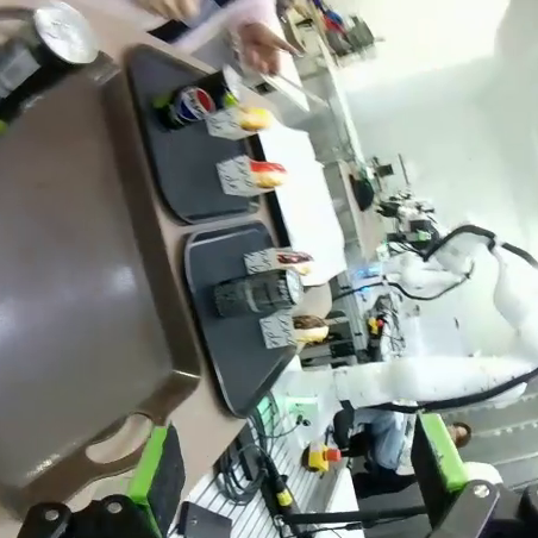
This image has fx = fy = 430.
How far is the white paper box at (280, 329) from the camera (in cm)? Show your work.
Real size ≈ 5.3 cm
Opposite edges: (263, 333), (293, 327)
Apparent size = √((293 - 263)² + (333 - 327)²) = 31 px
Distance = focal length × real size / apparent size = 430 × 5.3 / 31 = 73.5 cm
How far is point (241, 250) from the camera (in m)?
0.69
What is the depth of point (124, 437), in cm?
36.3
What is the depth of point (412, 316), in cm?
328.6
